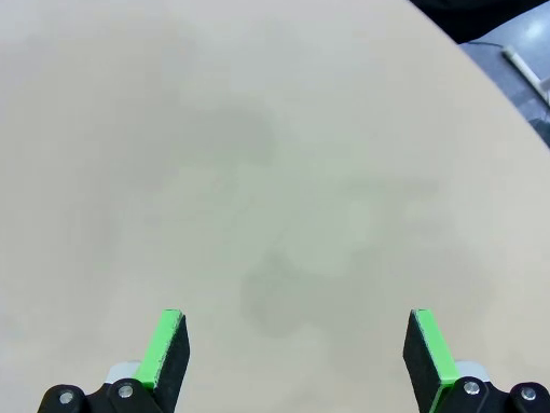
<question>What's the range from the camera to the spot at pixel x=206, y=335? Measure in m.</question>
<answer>Looks like 0.27 m.</answer>
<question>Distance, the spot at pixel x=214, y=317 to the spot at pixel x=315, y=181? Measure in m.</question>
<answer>approx 0.13 m</answer>
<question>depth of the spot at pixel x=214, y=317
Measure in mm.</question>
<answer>I'd estimate 270 mm.</answer>
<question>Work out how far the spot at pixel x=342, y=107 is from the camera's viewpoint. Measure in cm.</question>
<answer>About 31 cm from the camera.</answer>
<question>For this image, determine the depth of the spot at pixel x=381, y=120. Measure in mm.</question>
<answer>The camera is 317 mm from the spot at pixel x=381, y=120.</answer>
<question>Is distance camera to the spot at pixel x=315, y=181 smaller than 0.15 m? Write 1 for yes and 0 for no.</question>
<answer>0</answer>
